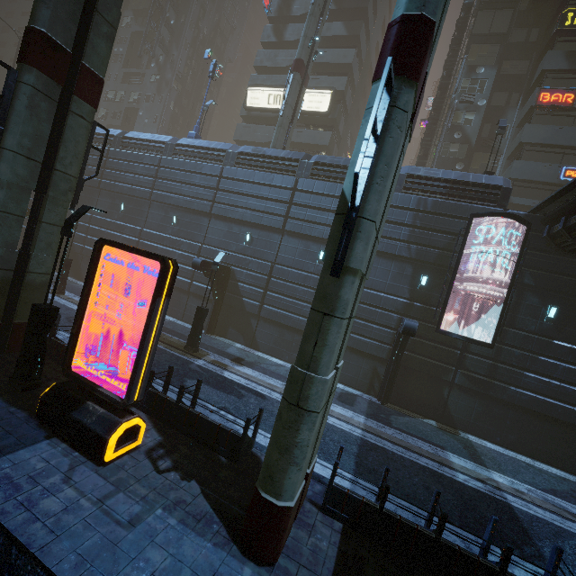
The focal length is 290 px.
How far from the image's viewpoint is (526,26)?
26.4 meters

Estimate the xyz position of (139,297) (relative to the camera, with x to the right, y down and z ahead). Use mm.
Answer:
(-11904, 760, 23156)

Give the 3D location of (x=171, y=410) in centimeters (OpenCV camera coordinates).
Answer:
(-348, 367, 860)

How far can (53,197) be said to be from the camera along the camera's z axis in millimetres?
9906

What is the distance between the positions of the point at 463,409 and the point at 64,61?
2229cm

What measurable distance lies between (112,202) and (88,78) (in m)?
17.2

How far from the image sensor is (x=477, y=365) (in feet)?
49.6

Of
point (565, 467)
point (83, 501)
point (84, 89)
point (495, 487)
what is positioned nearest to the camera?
point (83, 501)

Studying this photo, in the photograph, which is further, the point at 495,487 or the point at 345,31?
the point at 345,31

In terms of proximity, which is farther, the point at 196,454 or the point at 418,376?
the point at 418,376

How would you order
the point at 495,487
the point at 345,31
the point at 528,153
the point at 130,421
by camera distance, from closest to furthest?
the point at 130,421
the point at 495,487
the point at 528,153
the point at 345,31

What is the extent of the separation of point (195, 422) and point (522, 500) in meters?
11.7

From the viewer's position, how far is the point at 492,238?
1528 cm

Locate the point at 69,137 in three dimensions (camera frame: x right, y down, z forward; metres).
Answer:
(-7.44, -5.14, 9.81)

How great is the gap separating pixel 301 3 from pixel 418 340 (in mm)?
39808

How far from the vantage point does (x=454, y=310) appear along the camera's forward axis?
1600 centimetres

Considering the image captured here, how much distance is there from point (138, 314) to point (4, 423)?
13.6 m

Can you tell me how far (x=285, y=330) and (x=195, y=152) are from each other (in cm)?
1584

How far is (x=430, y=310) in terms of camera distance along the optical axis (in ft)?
52.5

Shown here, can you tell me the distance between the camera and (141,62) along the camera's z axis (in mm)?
46344

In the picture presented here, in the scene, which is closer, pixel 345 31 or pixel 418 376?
pixel 418 376

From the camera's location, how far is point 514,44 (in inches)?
1048

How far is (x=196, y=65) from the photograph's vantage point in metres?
47.7
